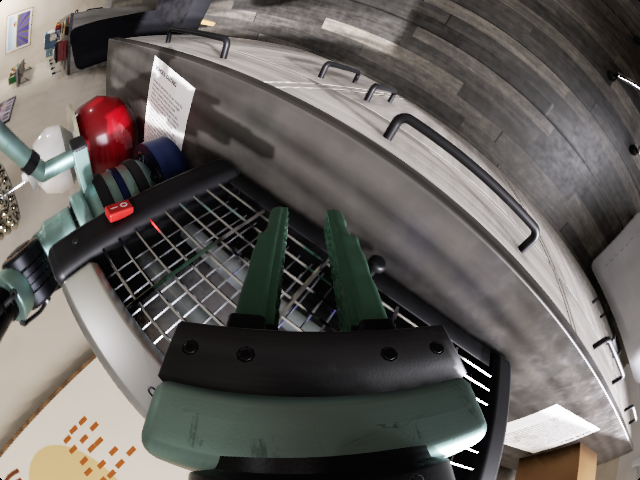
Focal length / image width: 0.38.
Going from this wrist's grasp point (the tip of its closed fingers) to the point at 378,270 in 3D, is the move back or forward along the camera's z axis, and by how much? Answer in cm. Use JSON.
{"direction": "forward", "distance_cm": 4.5}

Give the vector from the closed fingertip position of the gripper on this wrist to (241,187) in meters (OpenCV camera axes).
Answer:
(-0.077, -0.043, 0.083)

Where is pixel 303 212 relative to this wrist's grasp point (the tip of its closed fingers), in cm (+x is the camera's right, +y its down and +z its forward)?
(-0.8, -1.5, 8.9)

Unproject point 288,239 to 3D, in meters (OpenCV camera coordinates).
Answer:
(-0.036, -0.001, 0.276)

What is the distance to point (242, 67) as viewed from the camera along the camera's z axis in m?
0.274

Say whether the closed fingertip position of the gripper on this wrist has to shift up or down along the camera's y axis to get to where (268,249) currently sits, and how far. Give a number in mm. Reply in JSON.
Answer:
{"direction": "down", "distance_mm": 19}

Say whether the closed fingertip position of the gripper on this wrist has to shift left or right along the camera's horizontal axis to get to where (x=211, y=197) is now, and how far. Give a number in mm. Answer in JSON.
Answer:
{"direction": "left", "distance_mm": 110}

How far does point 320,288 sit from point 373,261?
10.0 cm

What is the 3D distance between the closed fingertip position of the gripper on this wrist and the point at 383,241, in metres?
0.092

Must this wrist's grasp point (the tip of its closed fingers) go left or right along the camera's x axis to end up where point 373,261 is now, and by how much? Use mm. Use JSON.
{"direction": "right", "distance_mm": 58}

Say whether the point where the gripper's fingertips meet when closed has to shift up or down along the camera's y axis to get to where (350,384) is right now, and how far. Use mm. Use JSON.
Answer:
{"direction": "down", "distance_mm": 48}

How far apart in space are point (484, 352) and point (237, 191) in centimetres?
34.6

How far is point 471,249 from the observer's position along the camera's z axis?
0.180m

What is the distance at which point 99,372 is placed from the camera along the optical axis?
0.865 ft

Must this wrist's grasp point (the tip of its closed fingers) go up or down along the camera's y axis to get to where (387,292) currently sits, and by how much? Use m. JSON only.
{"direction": "down", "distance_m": 0.065}

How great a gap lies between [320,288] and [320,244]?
0.081 meters

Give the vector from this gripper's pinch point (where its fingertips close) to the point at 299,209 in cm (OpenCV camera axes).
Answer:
(-1.3, -1.8, 9.0)

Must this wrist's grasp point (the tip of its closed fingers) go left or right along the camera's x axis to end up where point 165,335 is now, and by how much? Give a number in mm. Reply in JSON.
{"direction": "left", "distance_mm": 91}

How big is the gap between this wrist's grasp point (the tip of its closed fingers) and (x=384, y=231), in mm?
86

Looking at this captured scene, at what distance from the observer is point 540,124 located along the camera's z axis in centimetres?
61.5
